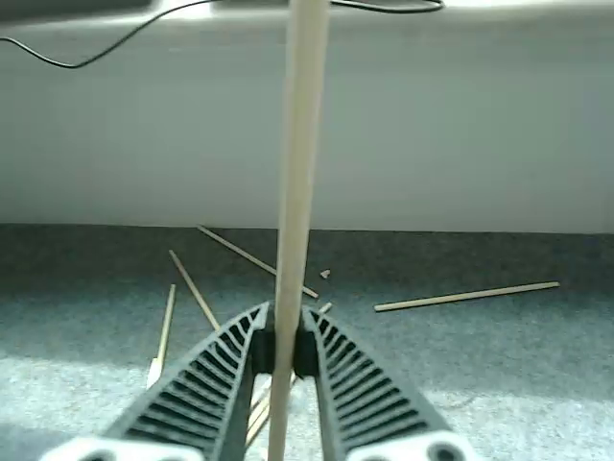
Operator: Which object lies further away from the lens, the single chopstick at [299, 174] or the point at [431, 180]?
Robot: point at [431, 180]
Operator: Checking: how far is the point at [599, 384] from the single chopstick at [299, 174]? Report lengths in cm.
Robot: 41.4
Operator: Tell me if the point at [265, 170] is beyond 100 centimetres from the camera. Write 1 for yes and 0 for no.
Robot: 0
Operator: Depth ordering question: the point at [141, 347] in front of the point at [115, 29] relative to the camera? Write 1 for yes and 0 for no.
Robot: 0
